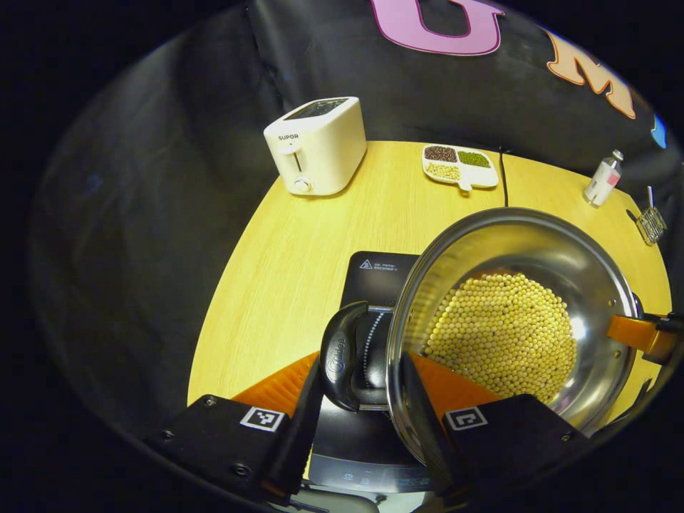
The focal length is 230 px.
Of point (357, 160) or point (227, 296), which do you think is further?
point (357, 160)

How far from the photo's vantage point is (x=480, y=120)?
37.5 centimetres

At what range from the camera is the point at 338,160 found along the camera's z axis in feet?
1.11

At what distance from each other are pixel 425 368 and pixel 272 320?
0.22 m

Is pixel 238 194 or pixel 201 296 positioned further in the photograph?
pixel 238 194

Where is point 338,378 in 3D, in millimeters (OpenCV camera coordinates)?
(-4, 78, 112)

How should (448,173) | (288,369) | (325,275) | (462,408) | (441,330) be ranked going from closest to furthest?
(462,408)
(288,369)
(441,330)
(325,275)
(448,173)

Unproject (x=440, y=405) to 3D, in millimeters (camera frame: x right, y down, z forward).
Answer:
(40, 72, 70)

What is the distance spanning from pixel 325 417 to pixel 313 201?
1.220ft

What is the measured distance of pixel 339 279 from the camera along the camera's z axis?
30.0 centimetres

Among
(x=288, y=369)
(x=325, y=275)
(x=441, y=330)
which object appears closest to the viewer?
(x=288, y=369)

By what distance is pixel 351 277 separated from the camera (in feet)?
0.80

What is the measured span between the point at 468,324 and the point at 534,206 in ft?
1.12

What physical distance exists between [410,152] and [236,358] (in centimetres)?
55.9

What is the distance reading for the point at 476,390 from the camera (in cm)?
7.6

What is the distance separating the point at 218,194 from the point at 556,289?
20.96 inches

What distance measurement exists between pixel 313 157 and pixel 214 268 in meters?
0.28

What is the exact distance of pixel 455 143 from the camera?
1.569 ft

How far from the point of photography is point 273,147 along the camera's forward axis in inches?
12.13

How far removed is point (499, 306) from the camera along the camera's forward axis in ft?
0.57

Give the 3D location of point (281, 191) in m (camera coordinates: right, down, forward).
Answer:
(-0.124, -0.149, 0.435)

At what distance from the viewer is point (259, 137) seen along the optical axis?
43.8 cm

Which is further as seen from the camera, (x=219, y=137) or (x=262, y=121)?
(x=262, y=121)
